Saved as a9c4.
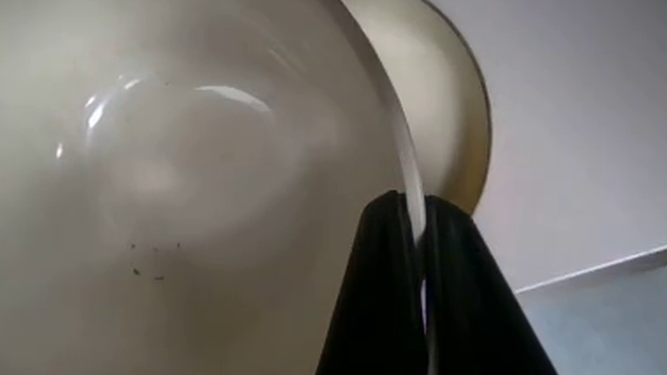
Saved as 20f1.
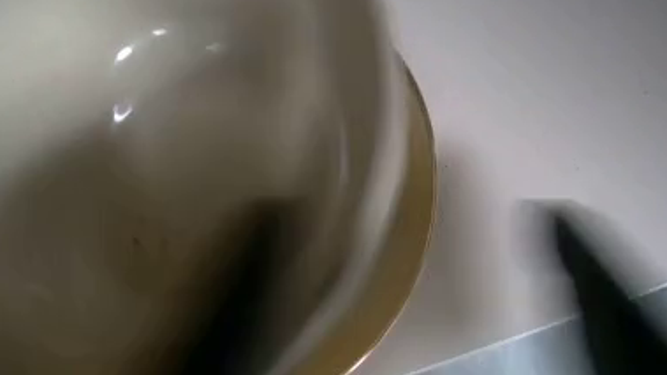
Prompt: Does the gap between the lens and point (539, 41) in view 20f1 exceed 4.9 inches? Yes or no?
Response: Yes

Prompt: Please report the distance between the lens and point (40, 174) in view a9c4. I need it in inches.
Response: Roughly 7.6 inches.

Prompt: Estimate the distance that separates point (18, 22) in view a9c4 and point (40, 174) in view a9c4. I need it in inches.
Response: Just about 1.9 inches.

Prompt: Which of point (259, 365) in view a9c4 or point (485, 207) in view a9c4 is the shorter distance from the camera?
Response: Point (259, 365) in view a9c4, I think.

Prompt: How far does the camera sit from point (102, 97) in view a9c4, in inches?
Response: Close to 7.7 inches.

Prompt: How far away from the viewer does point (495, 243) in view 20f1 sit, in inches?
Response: Its depth is about 7.5 inches.

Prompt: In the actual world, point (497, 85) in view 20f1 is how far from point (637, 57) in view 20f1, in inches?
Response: That's roughly 1.8 inches.

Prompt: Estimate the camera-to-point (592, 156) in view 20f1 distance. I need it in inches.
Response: Close to 7.4 inches.

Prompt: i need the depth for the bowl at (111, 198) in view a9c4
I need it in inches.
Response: The bowl at (111, 198) in view a9c4 sits about 7.9 inches away.

